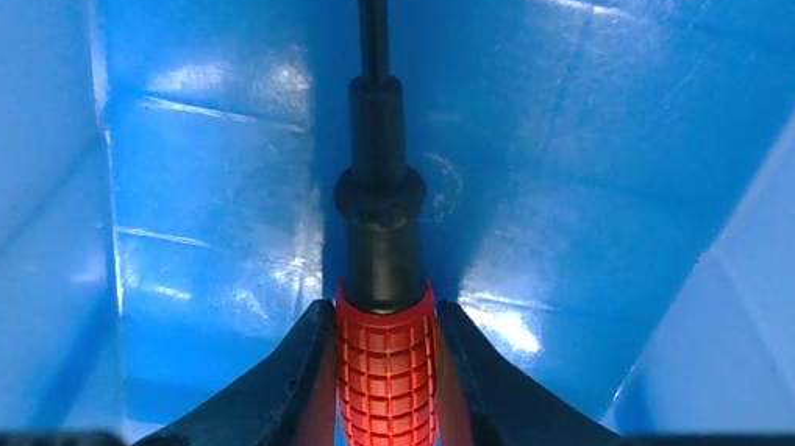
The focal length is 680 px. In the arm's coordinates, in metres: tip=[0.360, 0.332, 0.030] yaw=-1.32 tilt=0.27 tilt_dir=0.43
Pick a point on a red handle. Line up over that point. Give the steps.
Red handle: at (388, 342)
Where the gripper would land: (390, 312)
Error right in the image ≈ 0.001 m
Error up in the image ≈ 0.006 m, ignoring height (the point only appears below the landing spot because of the viewpoint)
Image right, in the arm's axes = (cos(yaw), sin(yaw)) = (cos(-1.32), sin(-1.32)) = (0.248, -0.969)
Image up, in the arm's axes = (-sin(yaw), cos(yaw)) = (0.969, 0.248)
Move = error right * image right + error up * image up = 0.001 * (0.248, -0.969) + 0.006 * (0.969, 0.248) = (0.006, 0.001) m
New position = tip + move = (0.360, 0.332) + (0.006, 0.001) = (0.366, 0.333) m
Distance to move = sqrt(0.006^2 + 0.001^2) = 0.006 m
Lined up before the move (within 0.02 m)? 0.006 < 0.02, so yes
